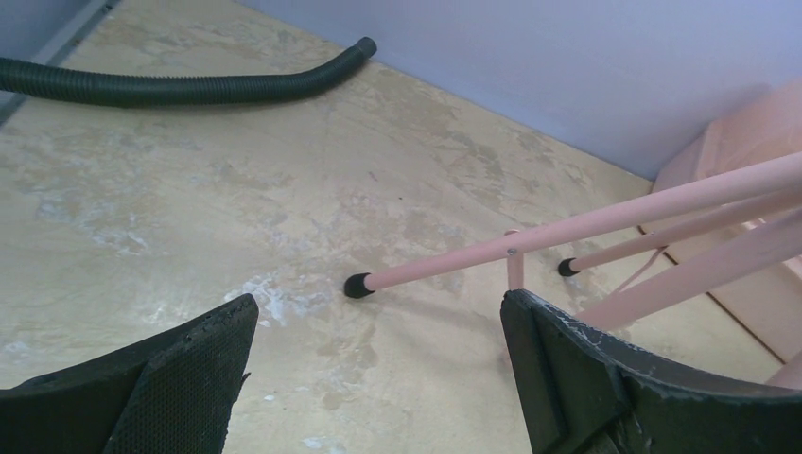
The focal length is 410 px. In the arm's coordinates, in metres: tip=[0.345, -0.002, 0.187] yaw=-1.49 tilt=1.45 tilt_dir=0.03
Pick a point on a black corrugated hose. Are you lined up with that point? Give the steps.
Black corrugated hose: at (48, 82)
Going straight down, the gripper lands at: (296, 400)
Error right in the picture ≈ -0.224 m
Error up in the picture ≈ 0.204 m
Picture right, in the arm's axes = (cos(yaw), sin(yaw)) = (cos(-1.49), sin(-1.49)) = (0.081, -0.997)
Picture up, in the arm's axes = (-sin(yaw), cos(yaw)) = (0.997, 0.081)
Move = error right × picture right + error up × picture up = -0.224 × (0.081, -0.997) + 0.204 × (0.997, 0.081) = (0.185, 0.240) m
Target = tip + move = (0.345, -0.002) + (0.185, 0.240) = (0.530, 0.238) m
Length of the move = √(0.185² + 0.240²) = 0.303 m
Lined up (within 0.02 m)? 0.303 ≥ 0.02, so no
